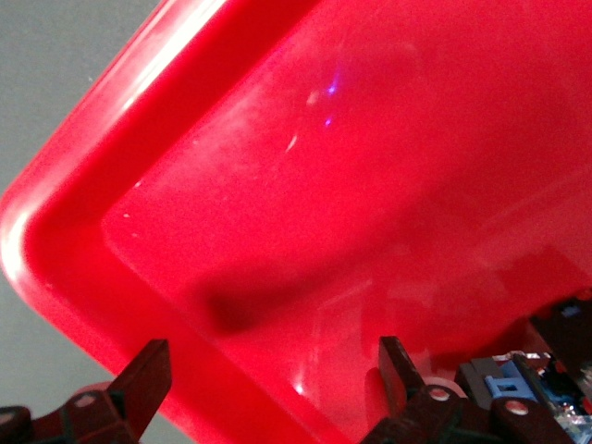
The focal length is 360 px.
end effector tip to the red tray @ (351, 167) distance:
94 mm
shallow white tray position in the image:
shallow white tray not visible
